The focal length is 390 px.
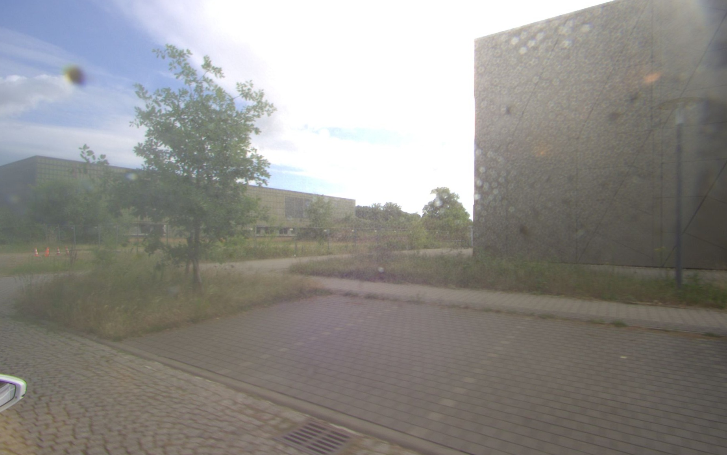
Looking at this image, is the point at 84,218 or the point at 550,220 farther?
the point at 84,218

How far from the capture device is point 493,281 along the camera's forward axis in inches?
389

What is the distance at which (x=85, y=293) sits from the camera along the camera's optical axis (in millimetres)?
7784

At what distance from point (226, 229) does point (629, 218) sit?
1436 cm

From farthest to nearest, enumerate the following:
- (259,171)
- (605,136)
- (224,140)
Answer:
(605,136) > (224,140) > (259,171)

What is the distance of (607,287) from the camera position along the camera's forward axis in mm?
8656

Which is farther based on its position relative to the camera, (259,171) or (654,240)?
(654,240)

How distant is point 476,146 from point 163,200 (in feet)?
45.2

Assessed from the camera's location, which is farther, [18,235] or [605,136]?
[18,235]

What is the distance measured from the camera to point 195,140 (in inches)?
324

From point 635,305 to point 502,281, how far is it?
9.53 feet

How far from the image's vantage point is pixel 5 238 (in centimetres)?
3348

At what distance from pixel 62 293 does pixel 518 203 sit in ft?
51.7

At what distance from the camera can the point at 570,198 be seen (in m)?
15.6

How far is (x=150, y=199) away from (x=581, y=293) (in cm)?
963

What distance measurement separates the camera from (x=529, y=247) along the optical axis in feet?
53.9

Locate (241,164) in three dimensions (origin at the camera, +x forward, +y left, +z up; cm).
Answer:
(865, 271, 134)

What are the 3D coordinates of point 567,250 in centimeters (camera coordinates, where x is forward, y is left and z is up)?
(1564, -832, -90)

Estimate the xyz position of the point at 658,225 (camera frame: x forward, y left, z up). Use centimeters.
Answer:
(1401, -1078, 5)

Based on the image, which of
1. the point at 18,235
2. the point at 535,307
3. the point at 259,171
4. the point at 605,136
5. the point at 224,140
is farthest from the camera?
the point at 18,235

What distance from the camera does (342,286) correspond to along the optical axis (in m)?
10.7

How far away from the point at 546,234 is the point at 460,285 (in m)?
7.68

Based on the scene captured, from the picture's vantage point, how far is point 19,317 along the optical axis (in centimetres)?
753
